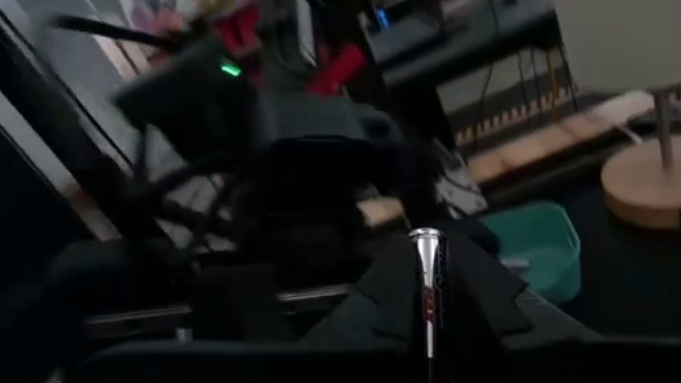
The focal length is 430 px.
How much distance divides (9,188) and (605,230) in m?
2.865

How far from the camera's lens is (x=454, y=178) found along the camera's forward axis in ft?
2.181

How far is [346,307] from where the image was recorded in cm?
6.8

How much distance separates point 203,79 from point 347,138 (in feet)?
0.277

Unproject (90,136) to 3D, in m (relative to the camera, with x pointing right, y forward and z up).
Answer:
(-0.309, 0.554, 0.069)

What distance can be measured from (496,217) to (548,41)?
0.491m

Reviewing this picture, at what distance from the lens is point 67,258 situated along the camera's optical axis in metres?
0.171

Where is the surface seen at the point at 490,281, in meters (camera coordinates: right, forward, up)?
(0.027, 0.074, -0.016)

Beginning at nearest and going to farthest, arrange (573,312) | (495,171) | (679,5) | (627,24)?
(679,5), (627,24), (573,312), (495,171)

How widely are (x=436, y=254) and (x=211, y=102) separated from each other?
0.162 metres

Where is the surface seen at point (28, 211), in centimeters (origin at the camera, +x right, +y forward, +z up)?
(-170.3, 248.3, -10.8)

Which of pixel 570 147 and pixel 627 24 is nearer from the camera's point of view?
pixel 627 24

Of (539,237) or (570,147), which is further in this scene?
(570,147)

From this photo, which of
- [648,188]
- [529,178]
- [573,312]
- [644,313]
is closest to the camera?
[644,313]

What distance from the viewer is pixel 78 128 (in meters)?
0.542

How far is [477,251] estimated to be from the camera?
0.090 metres

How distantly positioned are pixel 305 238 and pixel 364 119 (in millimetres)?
59

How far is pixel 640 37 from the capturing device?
1.103 ft

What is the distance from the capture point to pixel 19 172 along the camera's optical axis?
2512mm

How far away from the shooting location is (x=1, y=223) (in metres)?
2.325

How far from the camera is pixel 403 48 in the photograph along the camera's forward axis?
90.9 cm

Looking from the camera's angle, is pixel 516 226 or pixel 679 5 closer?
pixel 679 5

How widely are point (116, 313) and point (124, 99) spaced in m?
0.102
